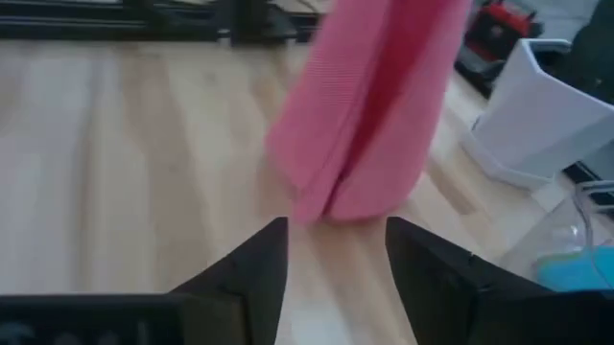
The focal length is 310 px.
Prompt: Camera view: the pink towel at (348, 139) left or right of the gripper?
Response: right

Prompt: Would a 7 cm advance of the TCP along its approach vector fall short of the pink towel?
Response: yes

